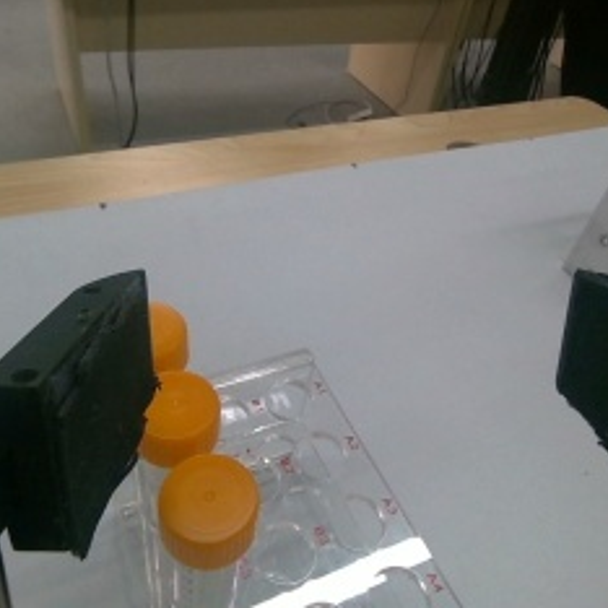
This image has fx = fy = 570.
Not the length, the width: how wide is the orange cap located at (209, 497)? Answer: Approx. 2.0 cm
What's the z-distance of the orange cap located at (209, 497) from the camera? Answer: Approx. 11.4 cm
